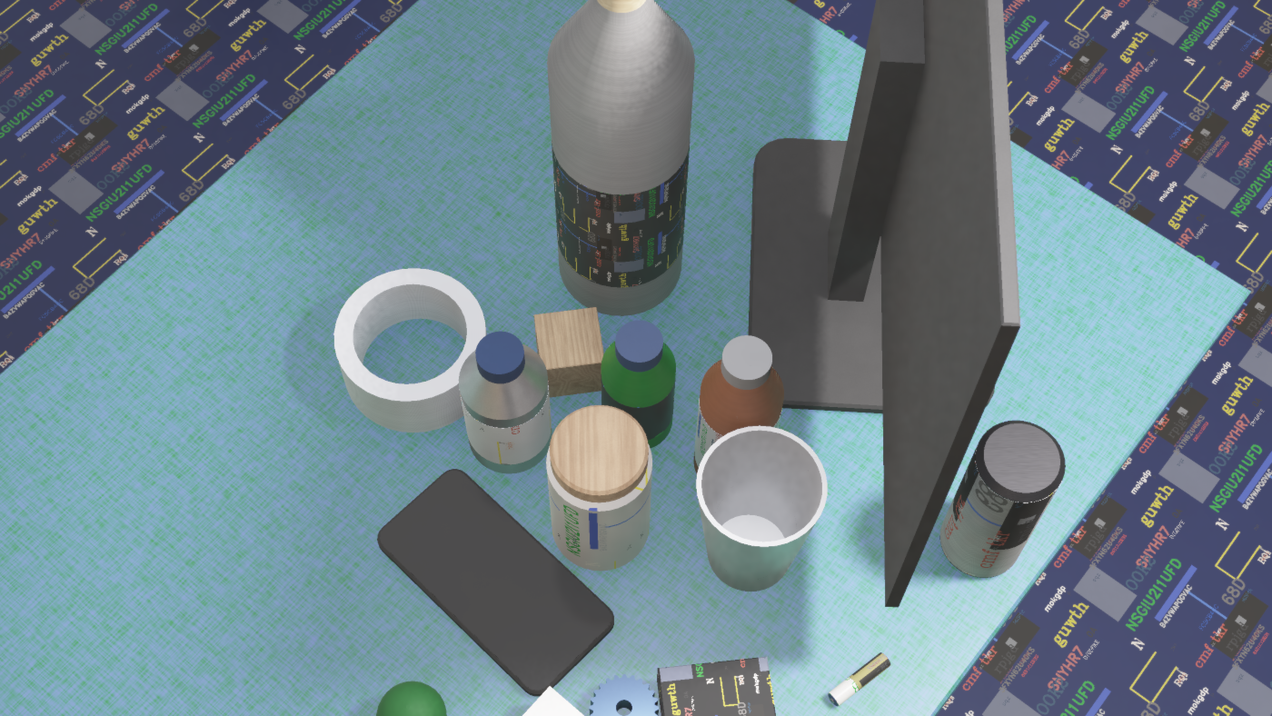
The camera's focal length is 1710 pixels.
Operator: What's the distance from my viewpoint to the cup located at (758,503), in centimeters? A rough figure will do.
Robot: 111
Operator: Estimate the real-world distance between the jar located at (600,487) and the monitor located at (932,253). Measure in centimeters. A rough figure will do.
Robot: 24
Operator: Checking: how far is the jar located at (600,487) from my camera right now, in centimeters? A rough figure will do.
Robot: 100
